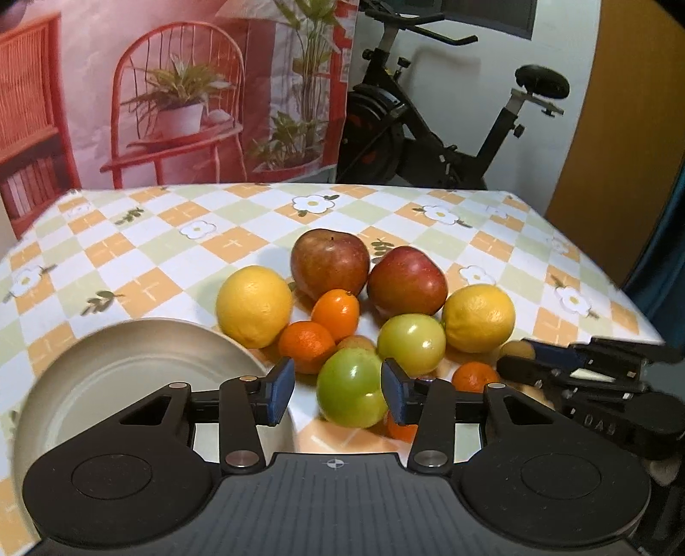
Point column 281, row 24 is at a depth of 74.1 centimeters.
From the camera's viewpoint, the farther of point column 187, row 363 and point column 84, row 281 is point column 84, row 281.
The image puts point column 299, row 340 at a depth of 20.4 centimeters.
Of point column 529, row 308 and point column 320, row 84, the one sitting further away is point column 320, row 84.
